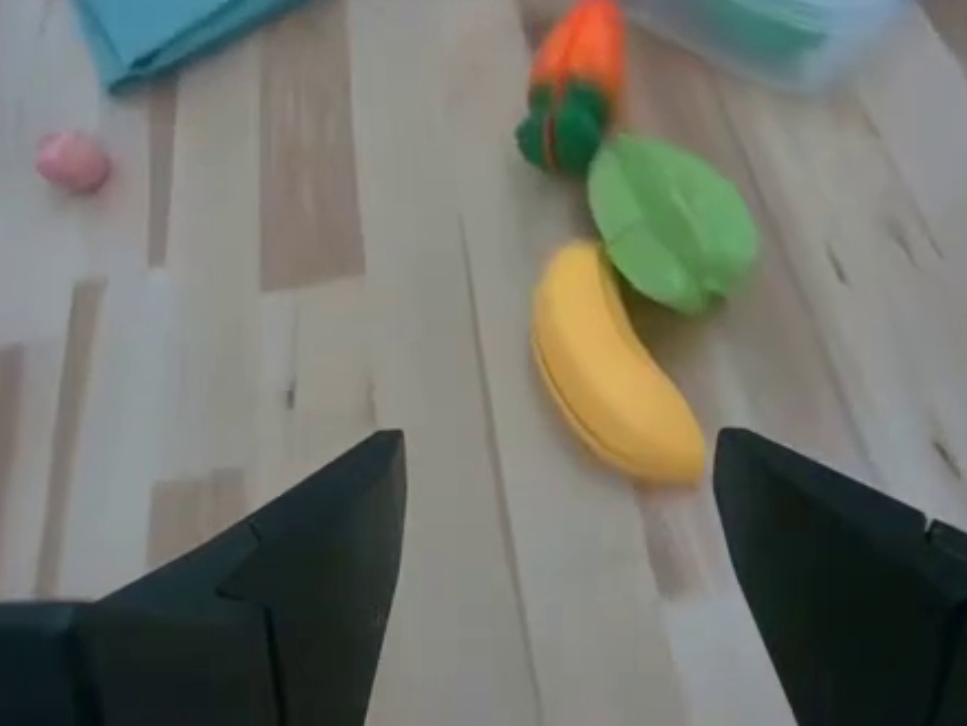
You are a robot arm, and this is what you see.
Q: Say right or left: which way should the green fruit at (672, 215) move to be centred horizontally in this photo?
A: Left.
Q: Does the banana measure less than 2 inches in width? Write 1 for yes and 0 for no.
A: 1
Q: Hey, in this wrist-cam shot, is the banana down or up from the green fruit at (672, 215)?
A: Down.
